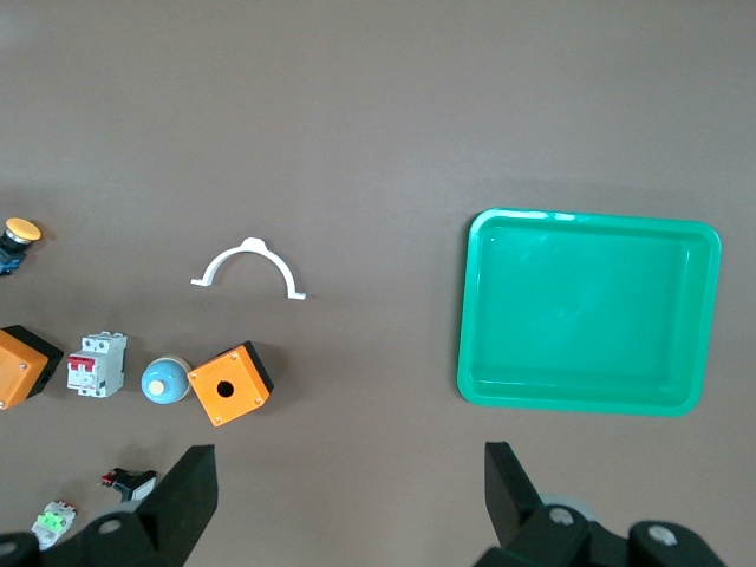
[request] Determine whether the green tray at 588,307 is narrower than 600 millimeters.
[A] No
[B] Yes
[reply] B
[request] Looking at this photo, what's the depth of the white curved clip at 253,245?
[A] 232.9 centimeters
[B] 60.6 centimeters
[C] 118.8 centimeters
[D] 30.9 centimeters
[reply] B
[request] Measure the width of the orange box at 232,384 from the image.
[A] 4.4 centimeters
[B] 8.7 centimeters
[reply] B
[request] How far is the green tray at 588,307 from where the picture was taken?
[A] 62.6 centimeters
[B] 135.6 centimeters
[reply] A
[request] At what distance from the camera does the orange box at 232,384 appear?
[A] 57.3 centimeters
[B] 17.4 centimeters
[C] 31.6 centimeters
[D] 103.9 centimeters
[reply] A
